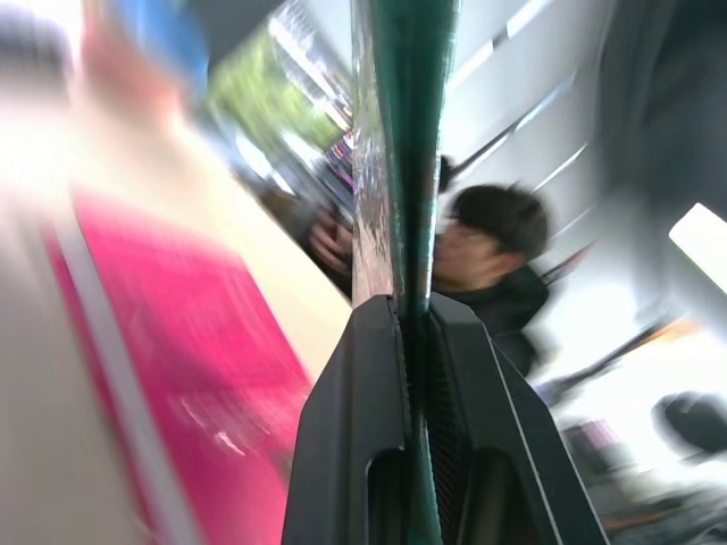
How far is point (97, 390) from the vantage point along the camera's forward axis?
19.4cm

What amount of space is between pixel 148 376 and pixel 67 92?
11.27 inches

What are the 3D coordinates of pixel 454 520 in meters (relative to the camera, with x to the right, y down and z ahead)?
(0.013, 0.036, 0.064)

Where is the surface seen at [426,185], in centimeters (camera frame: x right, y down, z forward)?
(1.0, -1.4, 7.1)

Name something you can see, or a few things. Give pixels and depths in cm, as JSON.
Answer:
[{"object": "person", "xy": [489, 244], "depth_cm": 92.7}]

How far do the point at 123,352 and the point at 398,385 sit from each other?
0.192 m

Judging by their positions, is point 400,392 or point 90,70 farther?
point 90,70

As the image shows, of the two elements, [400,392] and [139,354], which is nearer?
[400,392]

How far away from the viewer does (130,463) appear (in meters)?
0.182

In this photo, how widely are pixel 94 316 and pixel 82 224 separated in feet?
0.224

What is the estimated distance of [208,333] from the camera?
10.53 inches

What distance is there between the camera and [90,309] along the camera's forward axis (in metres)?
0.219

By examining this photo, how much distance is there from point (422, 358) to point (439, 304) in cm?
1.0

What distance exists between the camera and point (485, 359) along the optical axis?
0.068 m

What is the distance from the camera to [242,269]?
37.9 centimetres

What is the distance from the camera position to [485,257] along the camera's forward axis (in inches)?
36.65

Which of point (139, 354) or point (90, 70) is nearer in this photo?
point (139, 354)

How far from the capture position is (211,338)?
266 millimetres
